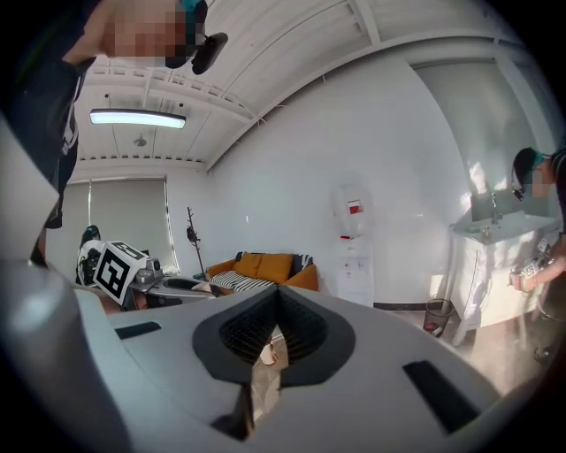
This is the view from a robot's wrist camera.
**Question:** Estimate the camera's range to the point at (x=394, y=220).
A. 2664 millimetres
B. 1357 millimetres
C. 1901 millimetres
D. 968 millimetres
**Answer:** D

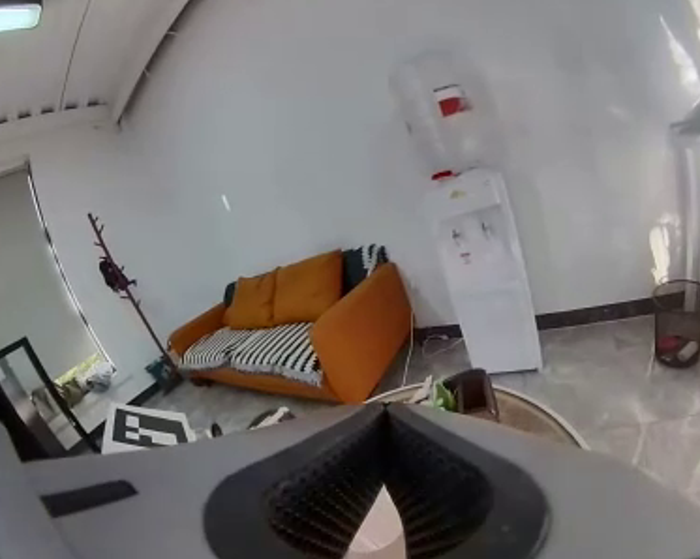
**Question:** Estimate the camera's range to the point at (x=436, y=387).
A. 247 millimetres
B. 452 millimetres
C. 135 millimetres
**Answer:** B

